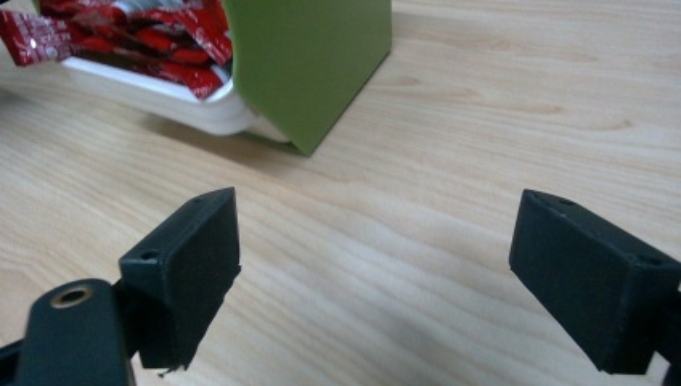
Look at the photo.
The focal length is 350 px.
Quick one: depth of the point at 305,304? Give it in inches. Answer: 5.7 inches.
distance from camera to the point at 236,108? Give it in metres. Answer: 0.142 metres.
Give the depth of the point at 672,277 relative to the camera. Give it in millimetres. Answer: 61 millimetres.
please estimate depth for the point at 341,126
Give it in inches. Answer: 8.4 inches.
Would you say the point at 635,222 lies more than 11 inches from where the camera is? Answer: Nope.
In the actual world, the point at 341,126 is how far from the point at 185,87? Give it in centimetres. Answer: 9.4 centimetres.
